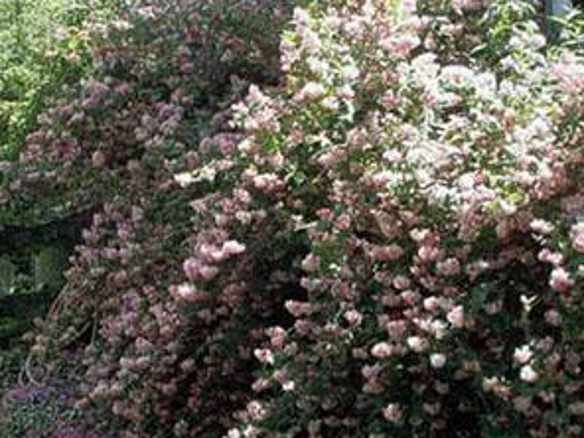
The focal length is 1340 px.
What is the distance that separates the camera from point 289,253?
4.37 metres

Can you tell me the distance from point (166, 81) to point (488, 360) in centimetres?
262

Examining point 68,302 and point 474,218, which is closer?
point 474,218

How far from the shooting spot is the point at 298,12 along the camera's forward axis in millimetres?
4414

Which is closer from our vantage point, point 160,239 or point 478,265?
point 478,265

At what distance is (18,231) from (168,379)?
115 inches

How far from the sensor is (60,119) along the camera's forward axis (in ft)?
19.1

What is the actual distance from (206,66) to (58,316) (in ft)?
4.13

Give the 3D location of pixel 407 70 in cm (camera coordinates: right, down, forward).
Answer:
(35, -46, 418)

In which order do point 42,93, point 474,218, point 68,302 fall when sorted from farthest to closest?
point 42,93, point 68,302, point 474,218

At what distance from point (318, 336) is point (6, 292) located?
392cm

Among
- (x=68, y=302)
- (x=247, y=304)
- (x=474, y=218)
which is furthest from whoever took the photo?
(x=68, y=302)

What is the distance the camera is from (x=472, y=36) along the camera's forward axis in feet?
16.5

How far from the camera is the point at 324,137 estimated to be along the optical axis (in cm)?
415

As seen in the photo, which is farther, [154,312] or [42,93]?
[42,93]

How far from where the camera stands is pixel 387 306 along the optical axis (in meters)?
3.70

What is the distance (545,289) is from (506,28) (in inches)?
61.0

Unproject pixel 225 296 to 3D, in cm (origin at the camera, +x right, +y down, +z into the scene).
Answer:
(-21, 24, 421)

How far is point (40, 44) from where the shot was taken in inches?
326

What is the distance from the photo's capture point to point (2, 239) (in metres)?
7.03

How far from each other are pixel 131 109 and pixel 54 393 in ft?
4.13

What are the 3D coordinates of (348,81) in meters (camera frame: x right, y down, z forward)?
(0.17, -0.42, 4.19)

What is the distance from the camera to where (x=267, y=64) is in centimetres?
565
